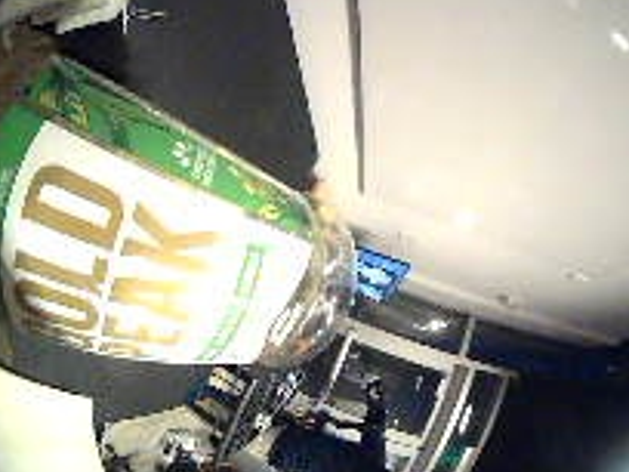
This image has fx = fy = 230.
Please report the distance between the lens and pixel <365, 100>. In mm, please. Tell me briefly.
That's 554 millimetres.

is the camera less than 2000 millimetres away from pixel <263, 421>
yes

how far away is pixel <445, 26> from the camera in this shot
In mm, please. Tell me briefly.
Around 289 millimetres.

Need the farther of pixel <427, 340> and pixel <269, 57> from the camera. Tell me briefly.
Pixel <427, 340> sits farther back.

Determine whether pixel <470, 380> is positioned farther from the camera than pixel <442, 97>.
yes

